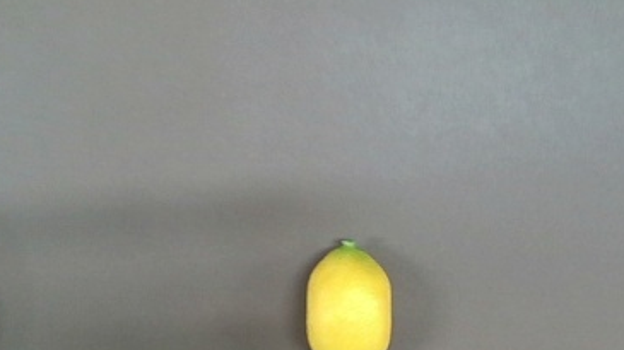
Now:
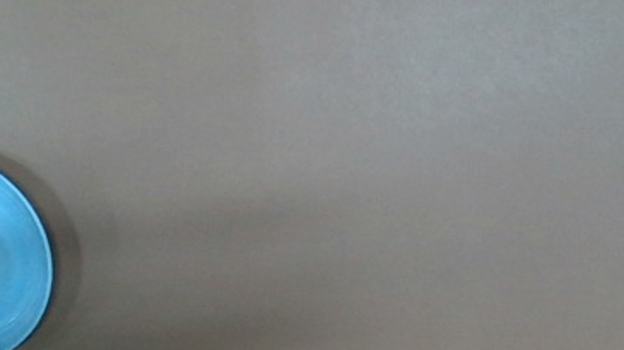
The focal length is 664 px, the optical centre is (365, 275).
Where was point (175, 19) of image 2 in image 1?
[110, 29]
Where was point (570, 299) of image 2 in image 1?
out of view
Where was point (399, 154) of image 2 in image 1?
[375, 204]
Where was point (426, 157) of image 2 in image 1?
[408, 210]
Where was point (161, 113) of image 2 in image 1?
[90, 141]
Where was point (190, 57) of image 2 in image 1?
[127, 75]
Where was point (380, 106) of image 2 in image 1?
[355, 146]
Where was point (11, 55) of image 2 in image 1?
out of view
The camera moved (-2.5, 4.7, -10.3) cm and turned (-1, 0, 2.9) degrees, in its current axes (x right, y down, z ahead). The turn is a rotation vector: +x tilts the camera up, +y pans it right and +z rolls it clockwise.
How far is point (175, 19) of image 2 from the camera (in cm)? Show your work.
In image 1: (110, 29)
Lens distortion: small
With the camera's turn undone = (110, 29) rotated by (1, 0, -2.9) degrees = (96, 29)
Disparity in x = 96 − 175 = -79 px
Pixels from centre = 96 − 365 = -269 px
Depth = (focal length × move right − pixels from centre × move ahead) / disparity = (664 × (-2.5) − (-269) × (-10.3)) / (-79) = (-1660 − 2770.7) / (-79) = -4430.7 / (-79) = 56.1 cm
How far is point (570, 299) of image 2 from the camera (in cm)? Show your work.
In image 1: out of view, so can't triangulate
Depth ≈ 61.3 cm
